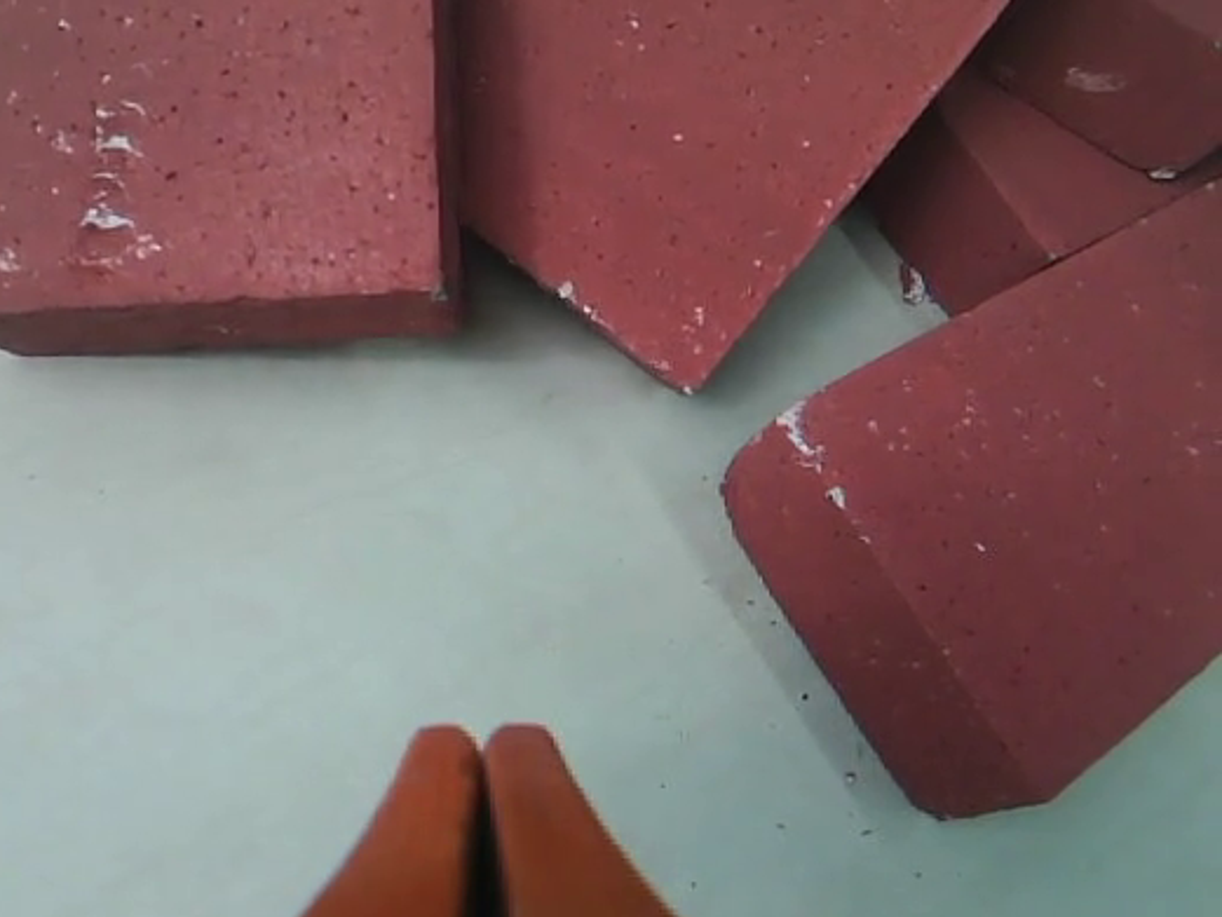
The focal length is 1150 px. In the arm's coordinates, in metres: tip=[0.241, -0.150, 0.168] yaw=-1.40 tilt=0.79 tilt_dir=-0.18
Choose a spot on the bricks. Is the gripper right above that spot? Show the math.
Bricks: at (179, 153)
Where the gripper would land: (228, 902)
Gap right in the image ≈ -0.033 m
Gap up in the image ≈ 0.153 m
Image right, in the arm's axes = (cos(yaw), sin(yaw)) = (cos(-1.40), sin(-1.40)) = (0.170, -0.985)
Image up, in the arm's axes = (-sin(yaw), cos(yaw)) = (0.985, 0.170)
Move = gap right · image right + gap up · image up = -0.033 · (0.170, -0.985) + 0.153 · (0.985, 0.170) = (0.145, 0.059) m
Target = tip + move = (0.241, -0.150) + (0.145, 0.059) = (0.386, -0.091) m
Distance to move = √(0.145² + 0.059²) = 0.157 m
Lined up (within 0.02 m)? 0.157 ≥ 0.02, so no
